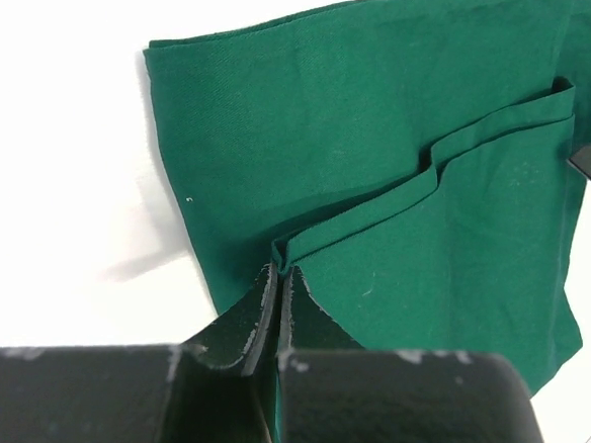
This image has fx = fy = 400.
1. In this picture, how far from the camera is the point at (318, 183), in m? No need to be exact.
0.17
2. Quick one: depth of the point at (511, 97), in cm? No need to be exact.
24
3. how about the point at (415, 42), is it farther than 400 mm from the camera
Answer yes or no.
No.
